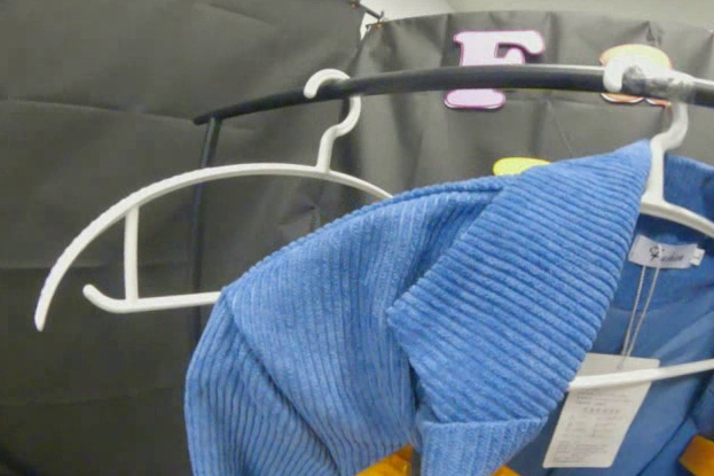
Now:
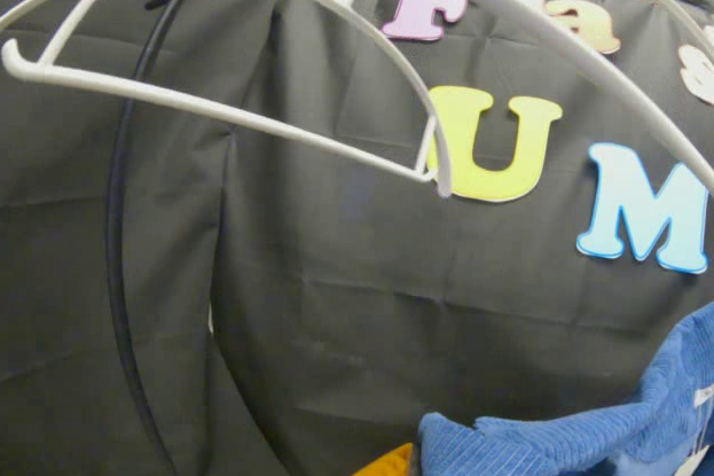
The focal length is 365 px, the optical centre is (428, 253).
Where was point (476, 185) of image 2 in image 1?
hidden
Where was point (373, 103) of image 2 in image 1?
[443, 177]
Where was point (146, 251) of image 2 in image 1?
hidden
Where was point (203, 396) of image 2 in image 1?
hidden
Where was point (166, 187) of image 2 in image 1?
[255, 256]
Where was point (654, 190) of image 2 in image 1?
out of view
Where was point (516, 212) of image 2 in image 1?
hidden
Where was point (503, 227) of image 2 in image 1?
hidden
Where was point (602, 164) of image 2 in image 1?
hidden
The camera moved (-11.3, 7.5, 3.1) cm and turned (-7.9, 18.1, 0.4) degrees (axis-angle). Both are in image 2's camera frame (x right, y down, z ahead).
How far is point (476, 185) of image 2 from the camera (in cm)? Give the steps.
Match in image 1: hidden, so can't triangulate
Depth by eye ≈ 81.8 cm
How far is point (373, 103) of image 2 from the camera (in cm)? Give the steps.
Match in image 1: (443, 177)
Lens distortion: too large to triangulate
Depth by eye ≈ 83.9 cm
